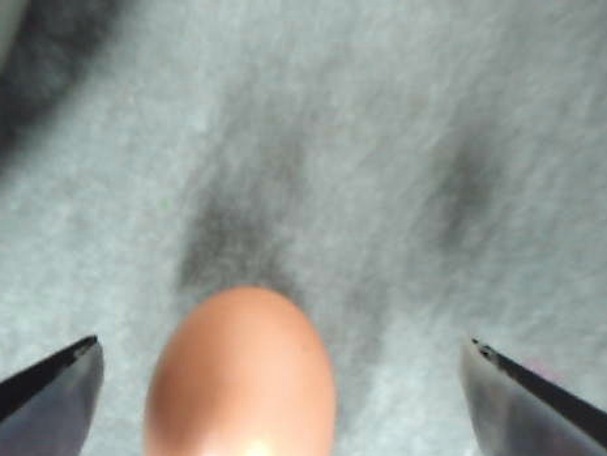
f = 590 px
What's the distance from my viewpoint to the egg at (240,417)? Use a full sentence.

Measured from the camera, the egg at (240,417) is 0.118 m away.

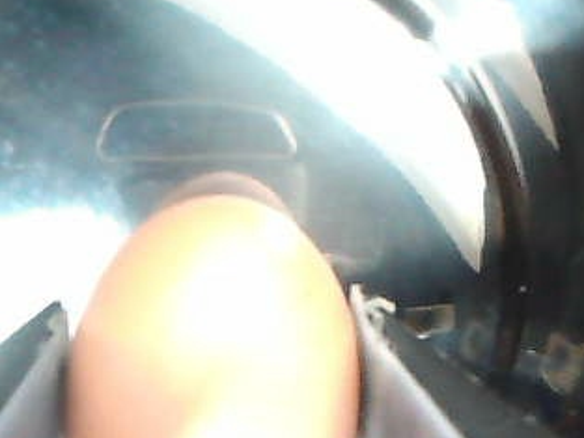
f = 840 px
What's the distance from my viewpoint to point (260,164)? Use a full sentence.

Measured from the camera, point (260,164) is 0.166 m away.

